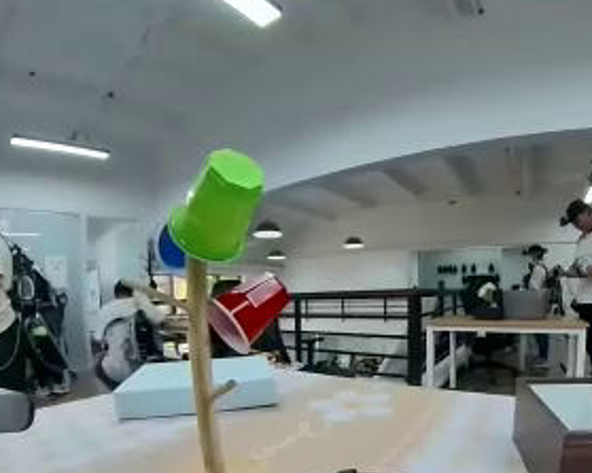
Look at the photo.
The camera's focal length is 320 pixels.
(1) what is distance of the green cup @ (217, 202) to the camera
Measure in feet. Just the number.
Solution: 0.9
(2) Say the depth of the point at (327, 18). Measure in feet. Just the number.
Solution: 10.7
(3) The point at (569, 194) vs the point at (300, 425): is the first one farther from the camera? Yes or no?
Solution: yes
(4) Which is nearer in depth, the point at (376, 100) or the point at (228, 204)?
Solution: point at (228, 204)
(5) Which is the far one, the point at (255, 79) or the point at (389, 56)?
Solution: point at (255, 79)
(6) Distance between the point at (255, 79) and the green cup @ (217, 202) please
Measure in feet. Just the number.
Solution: 14.9
